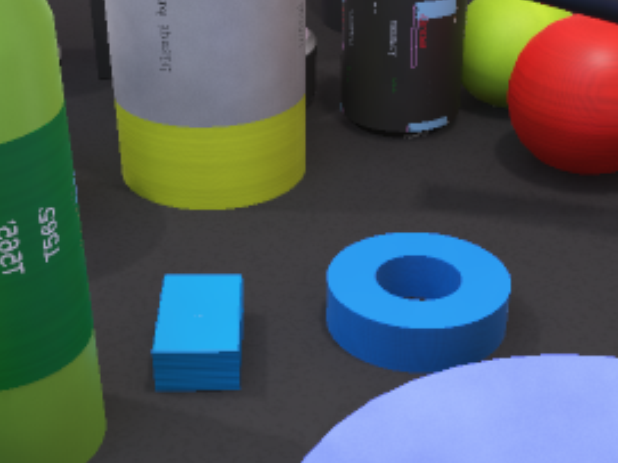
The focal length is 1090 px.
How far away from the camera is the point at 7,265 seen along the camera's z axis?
0.294 m

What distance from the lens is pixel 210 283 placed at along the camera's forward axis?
40.4 centimetres

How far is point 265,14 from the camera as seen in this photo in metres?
0.458

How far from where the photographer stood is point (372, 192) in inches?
19.95

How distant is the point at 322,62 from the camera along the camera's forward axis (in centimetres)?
65.1

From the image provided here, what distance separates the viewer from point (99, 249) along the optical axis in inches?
18.15

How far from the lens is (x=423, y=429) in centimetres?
33.8

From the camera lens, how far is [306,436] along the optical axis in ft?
1.165

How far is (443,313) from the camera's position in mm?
385
